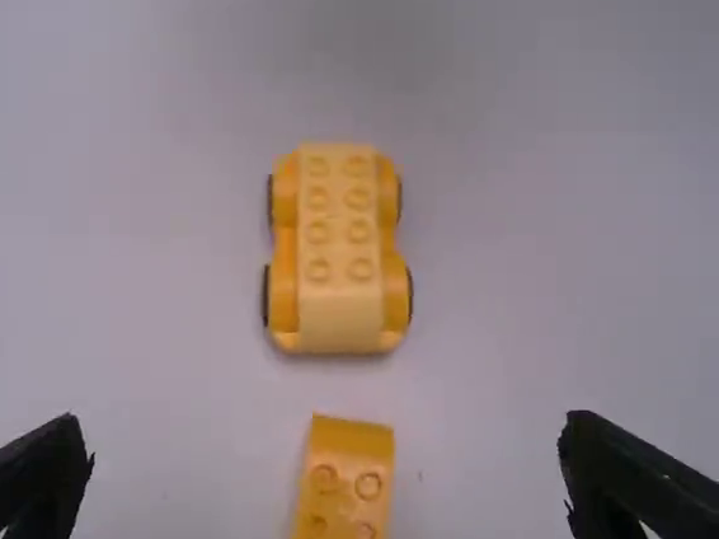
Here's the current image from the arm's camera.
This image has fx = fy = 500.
- What is the distance that the fingertips are from the yellow block at (344,497)?
1) 91 mm
2) 164 mm
- 1) 91 mm
